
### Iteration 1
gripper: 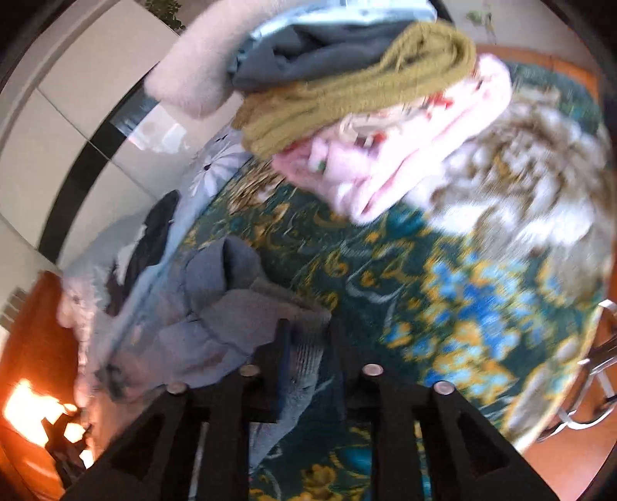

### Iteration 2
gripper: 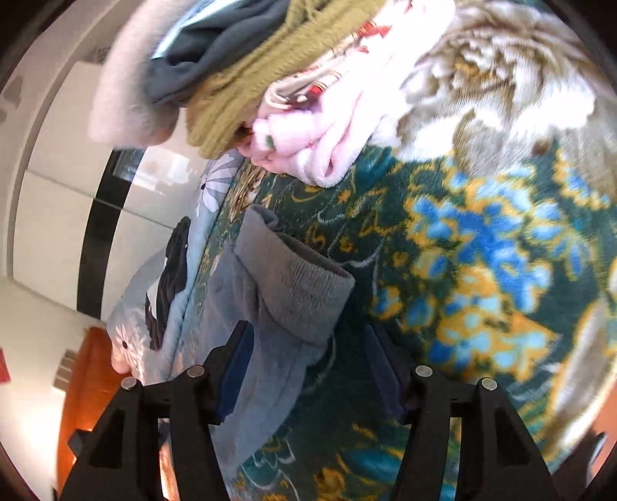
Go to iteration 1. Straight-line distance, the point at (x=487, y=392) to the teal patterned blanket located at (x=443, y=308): 6.3 centimetres.
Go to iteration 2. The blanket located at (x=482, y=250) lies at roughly 8.2 centimetres from the camera.
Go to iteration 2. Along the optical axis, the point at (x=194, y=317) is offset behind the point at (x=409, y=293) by 37.5 centimetres.
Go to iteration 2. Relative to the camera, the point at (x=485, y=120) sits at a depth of 8.5 centimetres.
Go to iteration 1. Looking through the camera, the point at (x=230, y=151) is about 50.6 centimetres away.
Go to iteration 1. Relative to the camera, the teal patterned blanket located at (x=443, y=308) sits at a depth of 13.2 centimetres.
